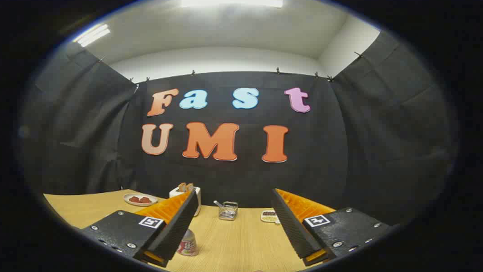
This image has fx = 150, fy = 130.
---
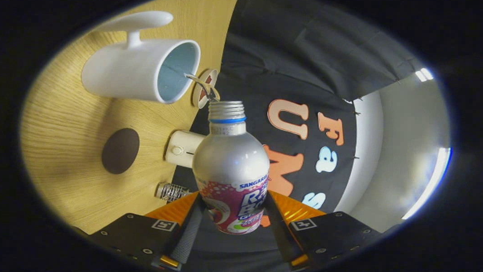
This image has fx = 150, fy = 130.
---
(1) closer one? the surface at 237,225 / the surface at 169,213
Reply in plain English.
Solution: I'd say the surface at 169,213.
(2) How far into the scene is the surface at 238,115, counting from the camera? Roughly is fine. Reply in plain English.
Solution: Roughly 0.10 m.
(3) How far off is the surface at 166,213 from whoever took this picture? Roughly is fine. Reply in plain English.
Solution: The depth is 0.09 m.
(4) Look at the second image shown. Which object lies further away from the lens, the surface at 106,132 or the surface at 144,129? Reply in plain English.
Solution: That's the surface at 144,129.
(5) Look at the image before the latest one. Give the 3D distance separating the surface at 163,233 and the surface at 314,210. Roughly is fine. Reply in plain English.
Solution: Straight line: 0.10 m.
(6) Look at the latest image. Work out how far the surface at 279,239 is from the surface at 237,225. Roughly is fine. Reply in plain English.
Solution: Approximately 0.05 m.
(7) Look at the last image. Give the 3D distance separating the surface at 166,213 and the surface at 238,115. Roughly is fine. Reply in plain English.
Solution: Roughly 0.10 m.
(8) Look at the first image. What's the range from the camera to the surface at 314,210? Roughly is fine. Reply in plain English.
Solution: Around 0.09 m.
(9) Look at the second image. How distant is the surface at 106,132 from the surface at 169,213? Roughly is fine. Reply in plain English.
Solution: Looks like 0.13 m.
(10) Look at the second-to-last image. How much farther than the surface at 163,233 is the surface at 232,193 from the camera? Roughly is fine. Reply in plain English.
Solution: Estimated 0.75 m.
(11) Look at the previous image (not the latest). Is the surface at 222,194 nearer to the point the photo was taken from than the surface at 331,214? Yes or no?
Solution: No.
